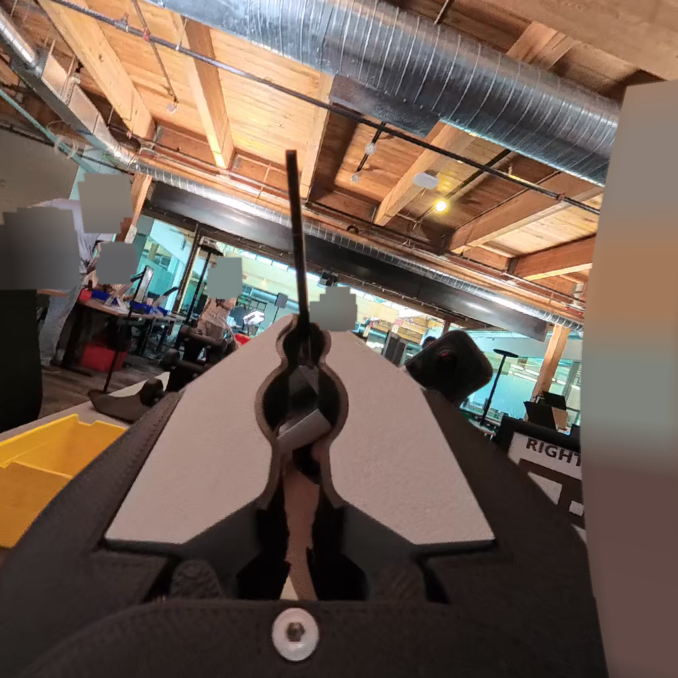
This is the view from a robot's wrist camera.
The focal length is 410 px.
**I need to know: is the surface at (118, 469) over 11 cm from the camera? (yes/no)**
No.

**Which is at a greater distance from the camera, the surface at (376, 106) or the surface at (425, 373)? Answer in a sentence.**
The surface at (376, 106), it's more distant.

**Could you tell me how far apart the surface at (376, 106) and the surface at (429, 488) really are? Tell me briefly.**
294.0 cm

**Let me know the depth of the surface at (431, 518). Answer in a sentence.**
That's 6.8 cm.

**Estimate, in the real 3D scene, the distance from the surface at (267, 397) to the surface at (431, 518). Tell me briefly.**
Approximately 4.5 cm.

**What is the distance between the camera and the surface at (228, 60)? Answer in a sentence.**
Its depth is about 406.3 cm.

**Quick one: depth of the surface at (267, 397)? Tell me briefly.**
9.5 cm or so.

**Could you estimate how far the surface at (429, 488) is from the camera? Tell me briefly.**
Maybe 7.3 cm.

